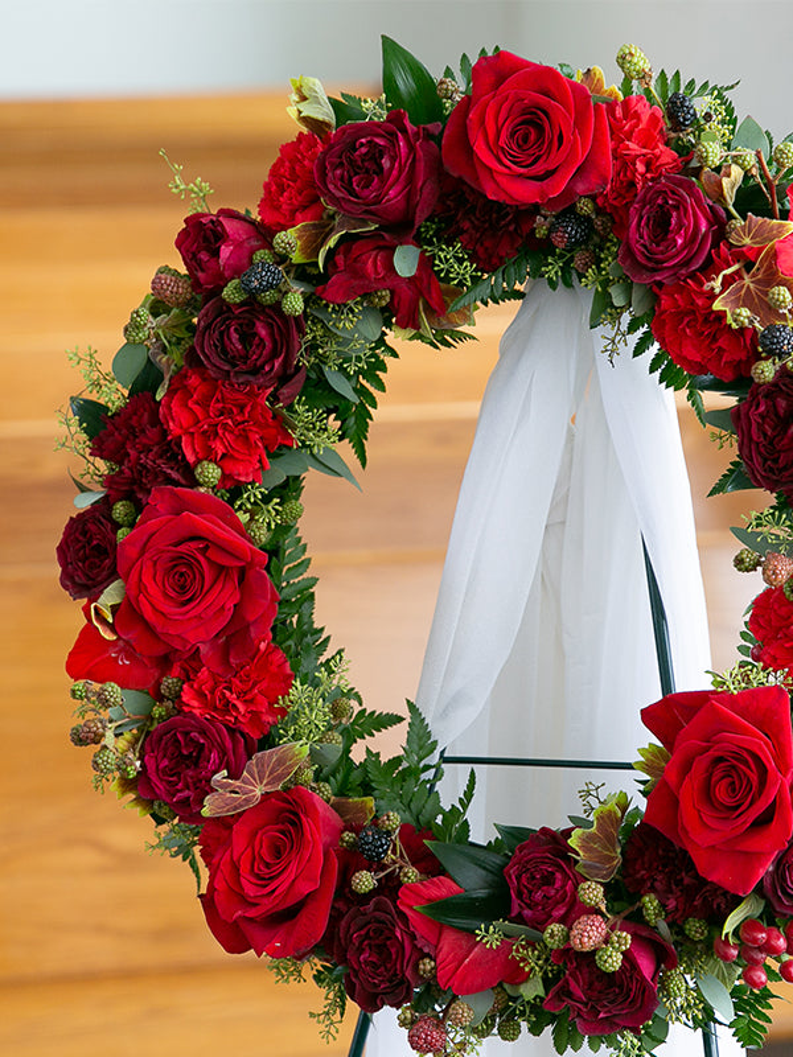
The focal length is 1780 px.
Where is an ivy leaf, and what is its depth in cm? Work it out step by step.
Pixel: (253, 780)
Edge pixels: (201, 813), (307, 745)
Apparent size = sqrt((307 - 201)**2 + (813 - 745)**2) = 126 px
Actual size ~ 6.2 cm
Distance = focal length * actual size / apparent size = 1780 * 6.2 / 126 = 87.6 cm
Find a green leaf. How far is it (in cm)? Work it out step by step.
Pixel: (410, 85)
Edge pixels: (382, 37), (432, 123)
Apparent size = sqrt((432 - 382)**2 + (123 - 37)**2) = 99 px
Actual size ~ 5.0 cm
Distance = focal length * actual size / apparent size = 1780 * 5.0 / 99 = 89.9 cm
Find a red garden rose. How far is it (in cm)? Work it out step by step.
Pixel: (193, 582)
Edge pixels: (156, 489), (227, 671)
Apparent size = sqrt((227 - 156)**2 + (671 - 489)**2) = 195 px
Actual size ~ 9.6 cm
Distance = focal length * actual size / apparent size = 1780 * 9.6 / 195 = 87.6 cm
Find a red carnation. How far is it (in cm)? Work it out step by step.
Pixel: (224, 424)
Edge pixels: (168, 387), (268, 461)
Apparent size = sqrt((268 - 168)**2 + (461 - 387)**2) = 124 px
Actual size ~ 6.4 cm
Distance = focal length * actual size / apparent size = 1780 * 6.4 / 124 = 91.9 cm
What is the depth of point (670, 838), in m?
0.833
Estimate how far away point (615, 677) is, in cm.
97.1
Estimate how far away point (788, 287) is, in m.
0.854
